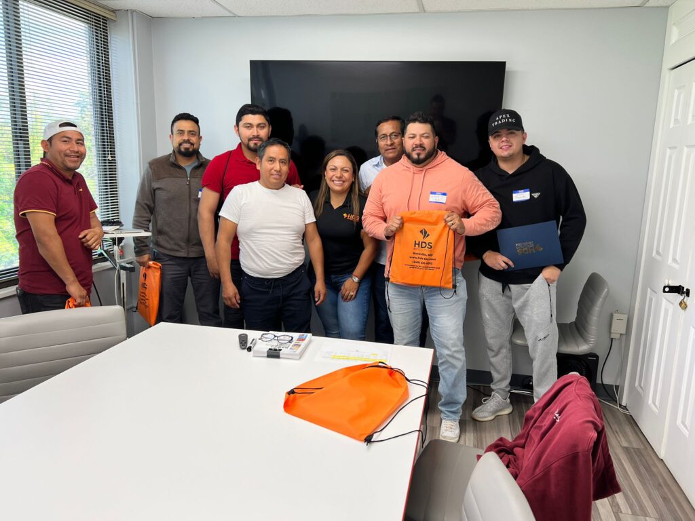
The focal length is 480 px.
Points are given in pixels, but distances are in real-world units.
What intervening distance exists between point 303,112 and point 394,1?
3.02 feet

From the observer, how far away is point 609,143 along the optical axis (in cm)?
312

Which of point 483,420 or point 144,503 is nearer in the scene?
point 144,503

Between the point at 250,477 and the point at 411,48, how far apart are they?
9.73 ft

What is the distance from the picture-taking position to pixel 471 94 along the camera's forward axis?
3143mm

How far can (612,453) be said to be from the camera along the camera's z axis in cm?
269

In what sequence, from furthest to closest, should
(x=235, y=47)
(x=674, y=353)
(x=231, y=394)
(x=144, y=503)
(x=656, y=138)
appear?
(x=235, y=47) → (x=656, y=138) → (x=674, y=353) → (x=231, y=394) → (x=144, y=503)

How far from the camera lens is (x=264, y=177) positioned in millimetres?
2699

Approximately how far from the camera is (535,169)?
2.72 meters

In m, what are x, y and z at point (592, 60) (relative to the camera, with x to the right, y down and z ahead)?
(1.56, -1.28, 3.07)

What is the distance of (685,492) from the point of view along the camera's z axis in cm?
232

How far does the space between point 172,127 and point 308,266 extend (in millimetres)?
1343

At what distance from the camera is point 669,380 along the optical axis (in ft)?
8.52

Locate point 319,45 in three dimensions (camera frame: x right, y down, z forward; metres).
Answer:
(-0.20, -1.53, 3.42)

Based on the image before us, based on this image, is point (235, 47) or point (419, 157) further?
point (235, 47)

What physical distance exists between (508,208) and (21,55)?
119 inches

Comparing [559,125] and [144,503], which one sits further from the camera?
[559,125]

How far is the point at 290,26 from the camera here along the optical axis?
11.3ft

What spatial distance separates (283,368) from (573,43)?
277 centimetres

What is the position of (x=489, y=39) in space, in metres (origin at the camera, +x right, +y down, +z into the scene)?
(0.94, -1.46, 3.18)

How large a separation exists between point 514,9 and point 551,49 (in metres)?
0.35

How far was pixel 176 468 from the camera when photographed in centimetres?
124

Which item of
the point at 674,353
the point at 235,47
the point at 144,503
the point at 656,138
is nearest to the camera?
the point at 144,503
